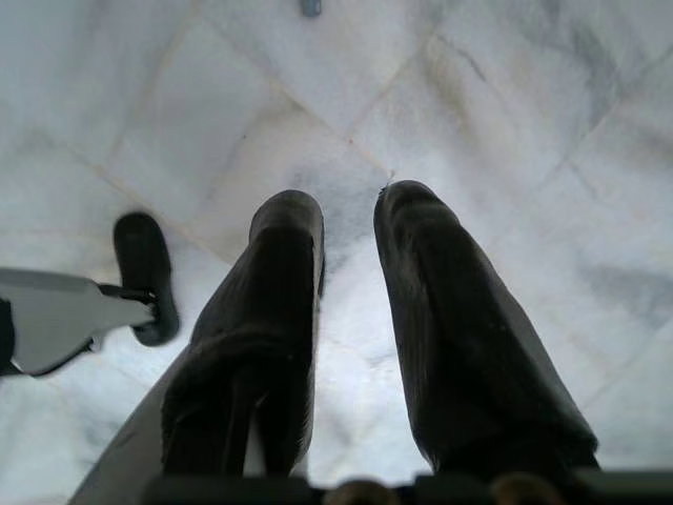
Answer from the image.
Operator: Is it more than 30 cm from the camera to pixel column 346, row 174?
Robot: yep
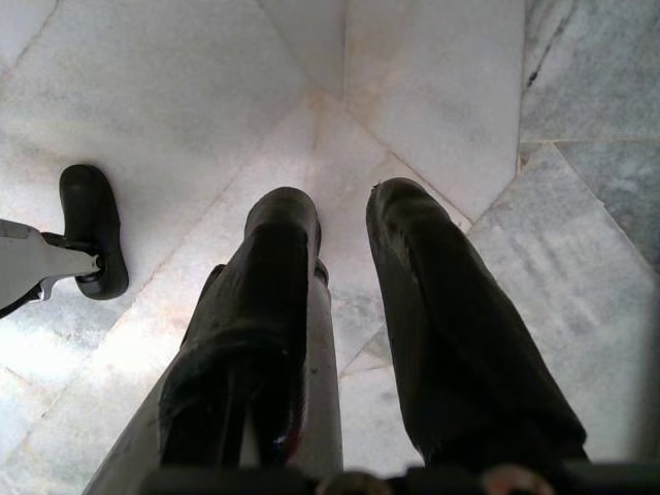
Operator: Is it more than 90 cm from the camera to pixel column 650, row 63?
Robot: nope
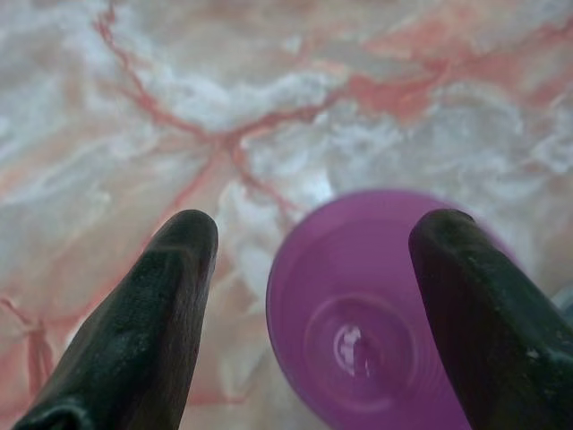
Operator: Is it more than 20 cm from the camera to pixel column 104, row 29?
Robot: yep
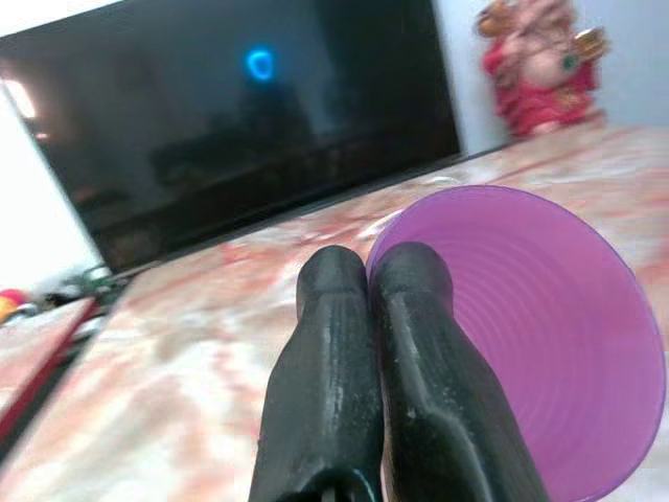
Operator: Is it more than 56 cm from the camera to pixel column 546, row 138?
Robot: yep
